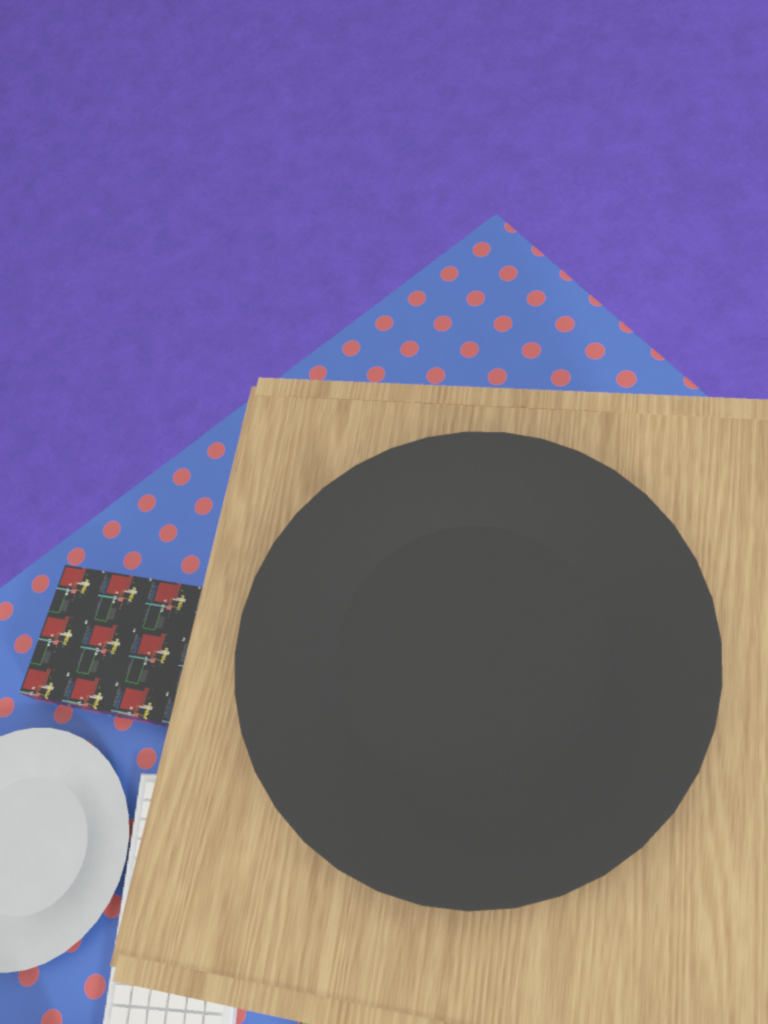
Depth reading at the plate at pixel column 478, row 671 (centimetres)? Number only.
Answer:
50.1
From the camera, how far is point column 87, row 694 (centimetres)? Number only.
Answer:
102.4
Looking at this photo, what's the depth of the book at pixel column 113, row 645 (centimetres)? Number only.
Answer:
104.1
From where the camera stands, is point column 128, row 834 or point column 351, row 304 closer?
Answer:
point column 128, row 834
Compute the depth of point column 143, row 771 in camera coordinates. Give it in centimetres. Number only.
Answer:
101.4
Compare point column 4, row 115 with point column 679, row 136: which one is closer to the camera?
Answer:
point column 679, row 136
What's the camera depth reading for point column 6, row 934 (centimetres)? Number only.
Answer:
96.4
